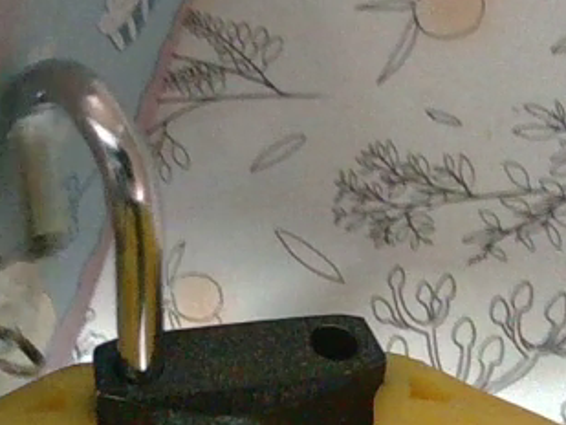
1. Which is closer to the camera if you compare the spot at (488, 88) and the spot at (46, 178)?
the spot at (46, 178)
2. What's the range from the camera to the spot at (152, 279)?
approx. 7.5 centimetres
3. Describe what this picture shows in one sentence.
A yellow gripper holds an open padlock with a black body and a silver shackle above a pale surface printed with line-drawn plants.
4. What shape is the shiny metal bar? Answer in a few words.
A curved U shape
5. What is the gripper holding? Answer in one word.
Padlock
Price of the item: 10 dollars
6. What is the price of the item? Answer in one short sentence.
The item costs 10 dollars.
